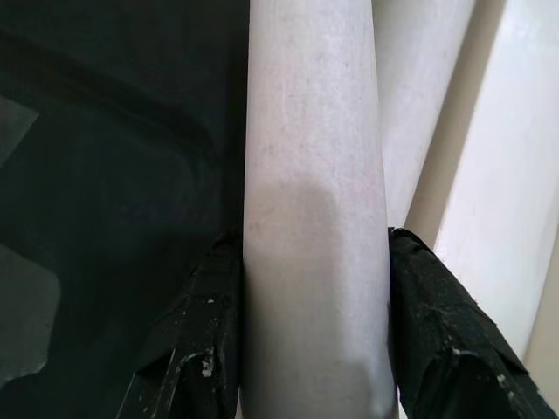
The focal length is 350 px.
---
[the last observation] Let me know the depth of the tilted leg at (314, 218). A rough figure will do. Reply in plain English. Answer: From the lens, the tilted leg at (314, 218) is about 7 centimeters away.
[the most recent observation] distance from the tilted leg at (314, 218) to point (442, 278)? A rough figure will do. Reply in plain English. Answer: The segment joining the tilted leg at (314, 218) and point (442, 278) has a length of 3 centimeters.
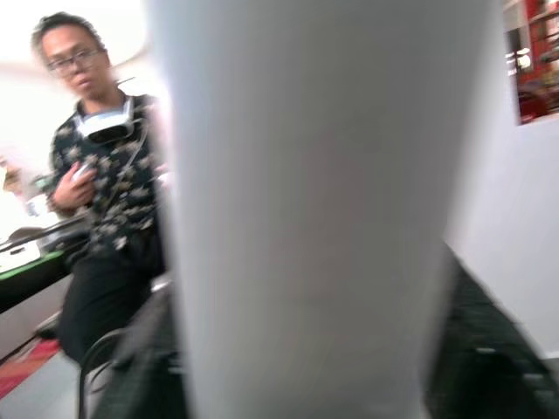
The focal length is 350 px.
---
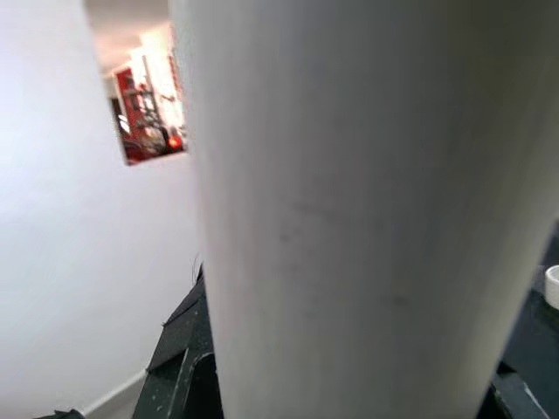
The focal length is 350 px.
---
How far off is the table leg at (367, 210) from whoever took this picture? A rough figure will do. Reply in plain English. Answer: Seen from the camera, the table leg at (367, 210) lies at a depth of 5 centimeters.
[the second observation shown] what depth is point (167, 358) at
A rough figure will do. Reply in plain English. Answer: The depth of point (167, 358) is 7 centimeters.
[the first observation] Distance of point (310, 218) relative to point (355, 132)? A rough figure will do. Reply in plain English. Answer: Between point (355, 132) and point (310, 218), the distance is 2 centimeters.
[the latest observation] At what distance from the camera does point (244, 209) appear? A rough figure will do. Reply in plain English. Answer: The camera is separated from point (244, 209) by 5 centimeters.
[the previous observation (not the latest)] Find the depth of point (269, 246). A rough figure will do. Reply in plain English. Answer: The estimated depth of point (269, 246) from the camera is 6 centimeters.
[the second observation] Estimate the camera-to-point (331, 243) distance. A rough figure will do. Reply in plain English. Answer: The depth of point (331, 243) is 6 centimeters.
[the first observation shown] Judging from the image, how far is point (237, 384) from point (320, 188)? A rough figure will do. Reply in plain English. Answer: The vector from point (237, 384) to point (320, 188) has a length of 4 centimeters.
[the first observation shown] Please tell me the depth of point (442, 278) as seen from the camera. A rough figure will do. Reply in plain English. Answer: From the lens, point (442, 278) is about 7 centimeters away.
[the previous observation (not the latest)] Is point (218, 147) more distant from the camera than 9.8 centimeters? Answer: no
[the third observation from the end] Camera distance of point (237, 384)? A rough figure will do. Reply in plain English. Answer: The camera sees point (237, 384) at a depth of 7 centimeters.
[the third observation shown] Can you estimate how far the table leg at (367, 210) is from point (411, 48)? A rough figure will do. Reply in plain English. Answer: The segment joining point (411, 48) and the table leg at (367, 210) has a length of 2 centimeters.
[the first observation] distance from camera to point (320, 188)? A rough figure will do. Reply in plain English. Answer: The depth of point (320, 188) is 7 centimeters.
